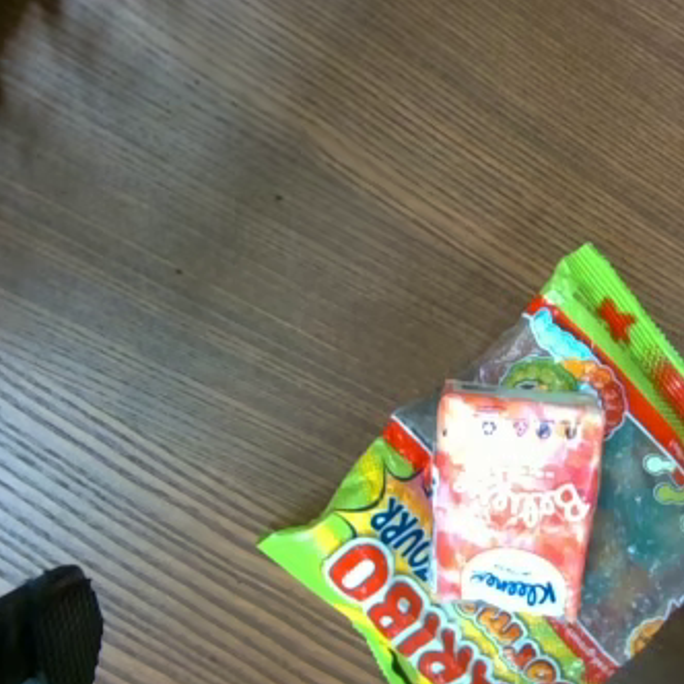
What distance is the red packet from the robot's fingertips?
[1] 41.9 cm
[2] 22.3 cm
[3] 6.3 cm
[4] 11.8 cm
4

